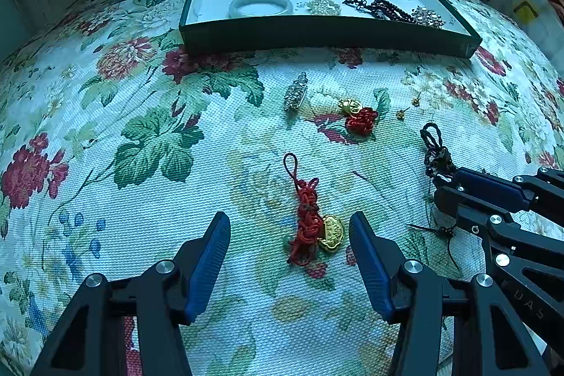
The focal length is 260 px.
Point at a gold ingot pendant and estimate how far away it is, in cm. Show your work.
Position in the image: (332, 233)
Opposite edges: (329, 252), (335, 215)
Apparent span = sqrt((335 - 329)^2 + (252 - 215)^2) = 37 px
Actual span: about 2.1 cm
Depth = focal length * actual span / apparent span = 260 * 2.1 / 37 = 14.8 cm
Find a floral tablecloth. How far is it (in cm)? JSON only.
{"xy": [125, 144], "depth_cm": 16.0}
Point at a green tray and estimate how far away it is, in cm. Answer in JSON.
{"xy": [323, 38], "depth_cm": 21.3}
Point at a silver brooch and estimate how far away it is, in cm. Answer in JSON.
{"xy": [295, 97], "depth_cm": 17.8}
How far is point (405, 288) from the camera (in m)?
0.067
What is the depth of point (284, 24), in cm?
19.2
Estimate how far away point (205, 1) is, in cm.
25.8
